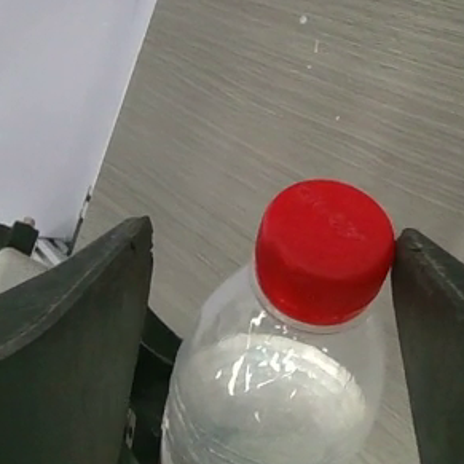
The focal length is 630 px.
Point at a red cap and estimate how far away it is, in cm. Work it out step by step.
Position in the image: (326, 238)
Edge pixels: (289, 316), (353, 188)
Span in the image = sqrt((353 - 289)^2 + (316 - 188)^2) = 143 px
True span: about 3.3 cm
Distance = focal length * true span / span in the image = 630 * 3.3 / 143 = 14.5 cm
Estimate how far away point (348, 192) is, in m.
0.147
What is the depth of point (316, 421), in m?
0.179
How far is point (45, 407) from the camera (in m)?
0.086
